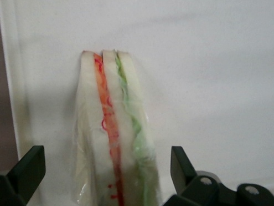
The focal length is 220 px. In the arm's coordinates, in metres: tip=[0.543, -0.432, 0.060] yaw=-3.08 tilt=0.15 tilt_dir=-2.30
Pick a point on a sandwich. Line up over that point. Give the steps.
Sandwich: at (112, 133)
Going straight down, the gripper lands at: (109, 149)
Offset right in the image ≈ 0.002 m
Offset up in the image ≈ 0.015 m
Image right, in the arm's axes = (cos(yaw), sin(yaw)) = (cos(-3.08), sin(-3.08)) = (-0.998, -0.062)
Image up, in the arm's axes = (-sin(yaw), cos(yaw)) = (0.062, -0.998)
Move = offset right * image right + offset up * image up = 0.002 * (-0.998, -0.062) + 0.015 * (0.062, -0.998) = (-0.001, -0.015) m
New position = tip + move = (0.543, -0.432) + (-0.001, -0.015) = (0.542, -0.447) m
Distance to move = sqrt((-0.001)^2 + (-0.015)^2) = 0.015 m
Lined up already (within 0.02 m)? 0.015 < 0.02, so yes
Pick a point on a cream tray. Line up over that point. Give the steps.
Cream tray: at (212, 27)
Going straight down, the gripper lands at: (109, 149)
Offset right in the image ≈ 0.113 m
Offset up in the image ≈ 0.104 m
Image right, in the arm's axes = (cos(yaw), sin(yaw)) = (cos(-3.08), sin(-3.08)) = (-0.998, -0.062)
Image up, in the arm's axes = (-sin(yaw), cos(yaw)) = (0.062, -0.998)
Move = offset right * image right + offset up * image up = 0.113 * (-0.998, -0.062) + 0.104 * (0.062, -0.998) = (-0.106, -0.111) m
New position = tip + move = (0.543, -0.432) + (-0.106, -0.111) = (0.437, -0.543) m
Distance to move = sqrt((-0.106)^2 + (-0.111)^2) = 0.153 m
Lined up already (within 0.02 m)? 0.153 >= 0.02, so no
